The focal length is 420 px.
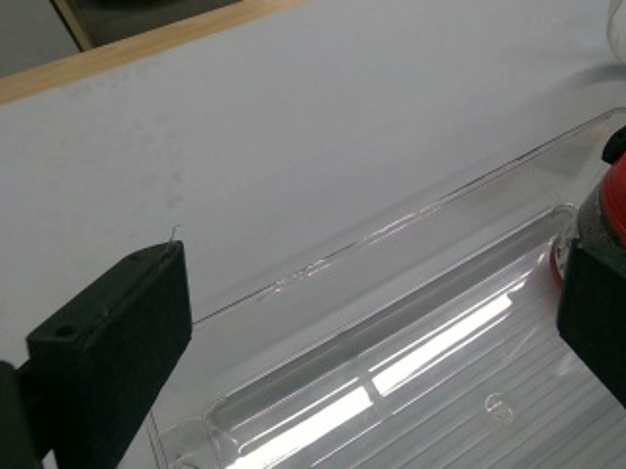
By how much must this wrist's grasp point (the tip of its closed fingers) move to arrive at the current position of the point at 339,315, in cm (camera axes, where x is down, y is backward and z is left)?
(3.9, -12.4, 0.0)

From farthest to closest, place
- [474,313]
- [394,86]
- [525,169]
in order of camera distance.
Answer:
[394,86] > [525,169] > [474,313]

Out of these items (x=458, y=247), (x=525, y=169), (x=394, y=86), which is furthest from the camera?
(x=394, y=86)

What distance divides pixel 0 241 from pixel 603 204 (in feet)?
1.139

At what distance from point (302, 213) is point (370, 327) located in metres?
0.089

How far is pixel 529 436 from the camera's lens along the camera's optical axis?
193mm

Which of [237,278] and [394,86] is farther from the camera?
[394,86]

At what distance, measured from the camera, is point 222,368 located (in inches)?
8.81

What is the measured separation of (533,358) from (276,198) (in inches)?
7.07

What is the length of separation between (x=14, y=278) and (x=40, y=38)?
1232mm

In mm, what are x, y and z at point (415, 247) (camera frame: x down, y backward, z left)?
(8, -257, -63)

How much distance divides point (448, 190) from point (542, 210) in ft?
0.196

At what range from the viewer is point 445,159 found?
29.6cm

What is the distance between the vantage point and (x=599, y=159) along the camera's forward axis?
286 mm

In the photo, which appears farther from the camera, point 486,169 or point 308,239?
point 486,169

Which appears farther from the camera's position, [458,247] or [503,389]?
[458,247]

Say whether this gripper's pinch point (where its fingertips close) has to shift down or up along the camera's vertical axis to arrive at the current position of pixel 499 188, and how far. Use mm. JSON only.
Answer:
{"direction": "up", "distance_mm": 37}

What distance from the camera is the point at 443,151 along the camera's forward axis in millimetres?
301

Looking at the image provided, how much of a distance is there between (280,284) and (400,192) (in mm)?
102

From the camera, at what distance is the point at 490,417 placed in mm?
199

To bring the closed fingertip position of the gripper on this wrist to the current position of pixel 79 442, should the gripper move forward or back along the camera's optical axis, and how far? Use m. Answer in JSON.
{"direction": "back", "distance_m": 0.047}

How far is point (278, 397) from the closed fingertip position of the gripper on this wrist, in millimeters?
130

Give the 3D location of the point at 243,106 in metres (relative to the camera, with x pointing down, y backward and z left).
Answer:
(-0.104, -0.345, 0.056)

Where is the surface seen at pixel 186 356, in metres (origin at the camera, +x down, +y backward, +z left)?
(0.066, -0.229, 0.067)

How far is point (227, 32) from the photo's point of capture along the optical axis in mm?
409

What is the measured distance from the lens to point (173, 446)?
20.4cm

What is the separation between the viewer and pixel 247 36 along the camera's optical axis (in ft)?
1.320
